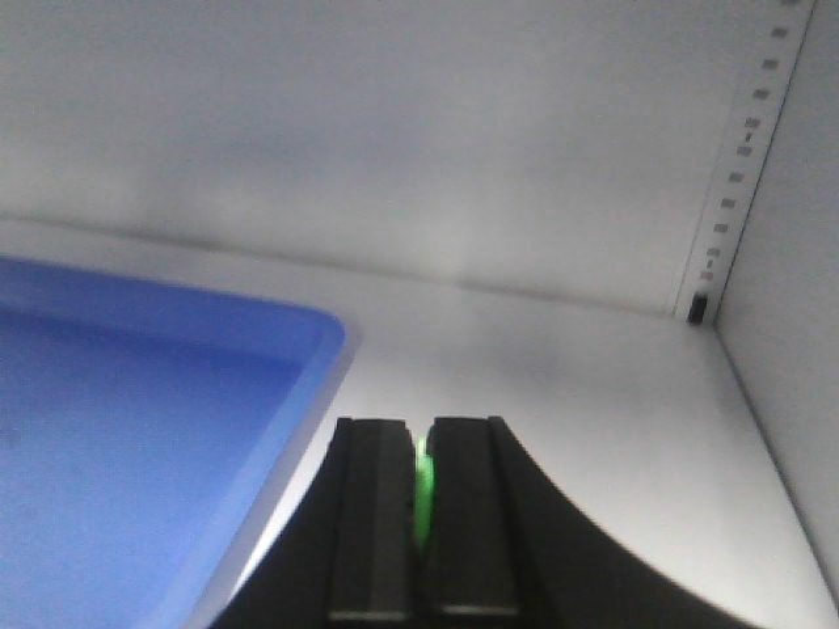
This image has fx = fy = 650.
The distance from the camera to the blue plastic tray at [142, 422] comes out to 36 cm.
